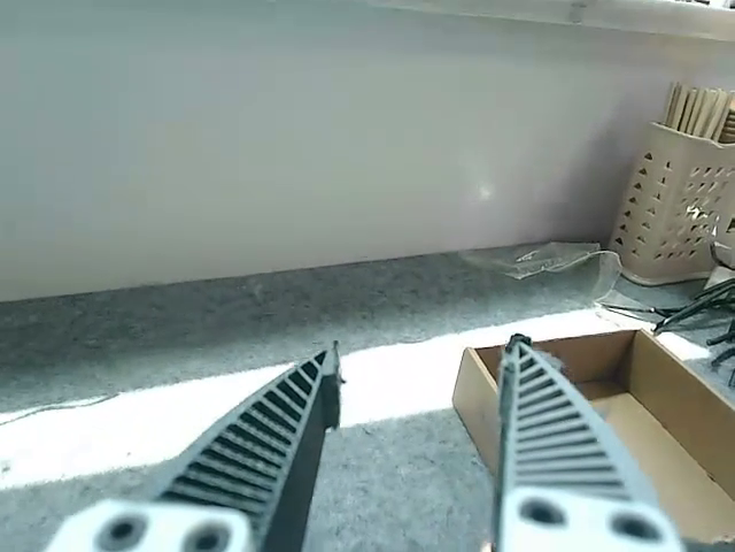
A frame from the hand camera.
Can you tell how far the box at pixel (660,385) is from the camera? Round it.
Answer:
From the lens, the box at pixel (660,385) is about 0.37 m away.
What distance is the white wall at pixel (346,128) from the camera at? Round it.
Answer:
Relative to the camera, the white wall at pixel (346,128) sits at a depth of 0.46 m.
Give me the depth of the perforated beige holder at pixel (678,185). Round it.
Answer:
From the lens, the perforated beige holder at pixel (678,185) is about 0.51 m away.
Please identify which of the point at (54,28) and the point at (326,148) is nearest the camera.
Answer:
Between the point at (54,28) and the point at (326,148), the one more in the foreground is the point at (54,28).
I'd like the distance from the camera to the point at (353,474). Round it.
Answer:
The point at (353,474) sits 0.32 m from the camera.
Tell me the distance from the camera to the point at (501,23). Round it.
Answer:
In this image, the depth of the point at (501,23) is roughly 0.47 m.
If I'm looking through this camera, how far away is the point at (40,311)? Round it.
Answer:
The distance from the camera to the point at (40,311) is 0.42 m.
How far is the point at (85,181) from me, looking through this camera? Round it.
Answer:
The point at (85,181) is at a depth of 0.41 m.
